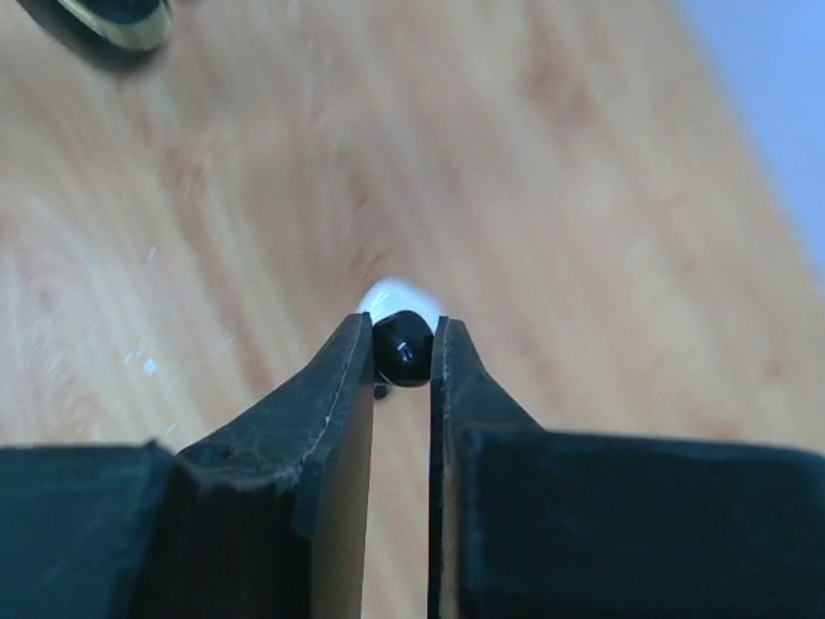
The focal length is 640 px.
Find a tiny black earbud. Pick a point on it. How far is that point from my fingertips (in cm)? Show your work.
Where the fingertips would meet: at (395, 337), depth ≈ 14.9 cm
Tiny black earbud: at (402, 343), depth ≈ 13.5 cm
Forward = object depth − fingertip depth = 13.5 − 14.9 = -1.4 cm
Right of the fingertips ≈ 0.2 cm
Down from the fingertips ≈ 0.0 cm
Distance = √(forward² + right² + down²) = √((-1.4)² + 0.2² + 0.0²) = 1.4 cm
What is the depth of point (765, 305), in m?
0.497
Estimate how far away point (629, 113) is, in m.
0.506
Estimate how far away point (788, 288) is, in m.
0.506
